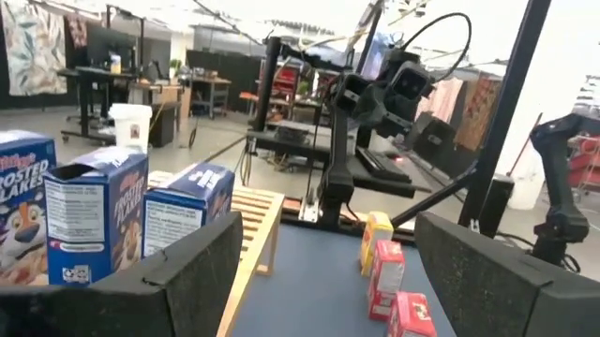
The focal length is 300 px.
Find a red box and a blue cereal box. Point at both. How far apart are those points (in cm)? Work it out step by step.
Red box: pixel (386, 272), depth ≈ 50.3 cm
Blue cereal box: pixel (95, 187), depth ≈ 19.8 cm
Offset in the image plane ≈ 31.8 cm
Depth offset = 50.3 - 19.8 = 30.5 cm
Straight-line distance = sqrt(offset in the image plane^2 + depth offset^2) = sqrt(31.8^2 + 30.5^2) = 44.1 cm
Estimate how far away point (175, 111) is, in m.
4.802
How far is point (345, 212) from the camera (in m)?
0.905
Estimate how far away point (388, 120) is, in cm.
47.0
